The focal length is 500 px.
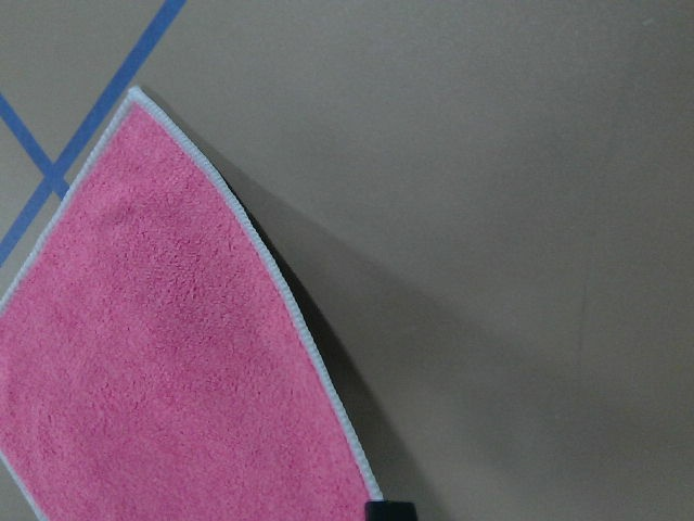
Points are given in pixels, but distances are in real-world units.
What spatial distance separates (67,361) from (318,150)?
193 millimetres

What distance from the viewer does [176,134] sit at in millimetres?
250

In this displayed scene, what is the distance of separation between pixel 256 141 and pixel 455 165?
0.095 meters

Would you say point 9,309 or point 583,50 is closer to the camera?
point 583,50

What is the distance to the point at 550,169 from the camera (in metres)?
0.192

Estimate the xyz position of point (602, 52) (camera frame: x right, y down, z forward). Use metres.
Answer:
(0.093, -0.075, 0.182)

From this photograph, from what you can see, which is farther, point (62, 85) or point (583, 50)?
point (62, 85)

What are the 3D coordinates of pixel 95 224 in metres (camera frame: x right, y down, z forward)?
(-0.136, -0.019, 0.270)

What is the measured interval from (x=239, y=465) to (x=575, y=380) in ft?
0.529

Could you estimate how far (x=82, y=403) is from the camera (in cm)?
28.6

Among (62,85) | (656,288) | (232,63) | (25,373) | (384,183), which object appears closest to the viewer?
(656,288)

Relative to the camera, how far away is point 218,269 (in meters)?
0.244

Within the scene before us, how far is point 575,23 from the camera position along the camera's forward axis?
184 mm

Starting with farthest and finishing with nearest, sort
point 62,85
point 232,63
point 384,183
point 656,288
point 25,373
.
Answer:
point 25,373, point 62,85, point 232,63, point 384,183, point 656,288

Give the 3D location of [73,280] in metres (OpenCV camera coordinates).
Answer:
(-0.154, 0.012, 0.280)

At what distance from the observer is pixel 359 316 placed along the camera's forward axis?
226mm

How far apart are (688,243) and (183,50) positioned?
23.5cm

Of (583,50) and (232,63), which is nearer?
(583,50)

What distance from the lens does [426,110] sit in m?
0.207

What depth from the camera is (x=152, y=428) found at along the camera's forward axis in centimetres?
26.7

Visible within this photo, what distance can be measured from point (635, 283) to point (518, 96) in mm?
83

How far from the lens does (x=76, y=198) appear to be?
277 mm

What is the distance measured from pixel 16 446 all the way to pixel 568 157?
35.5cm
